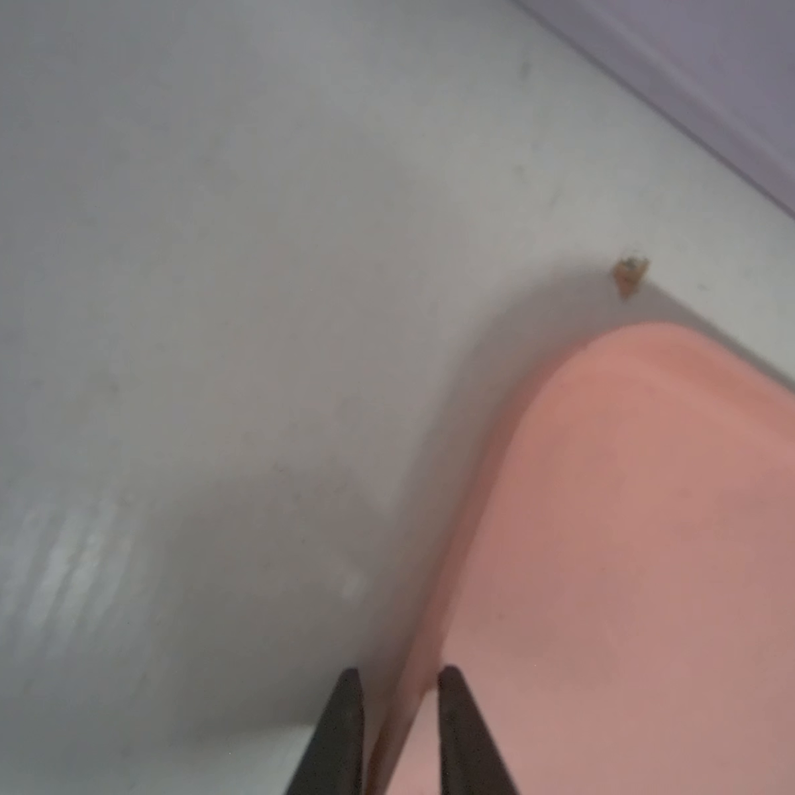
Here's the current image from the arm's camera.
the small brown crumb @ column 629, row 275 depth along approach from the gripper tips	4.2cm
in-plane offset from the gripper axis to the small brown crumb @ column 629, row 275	Right: 6.2cm and up: 6.7cm
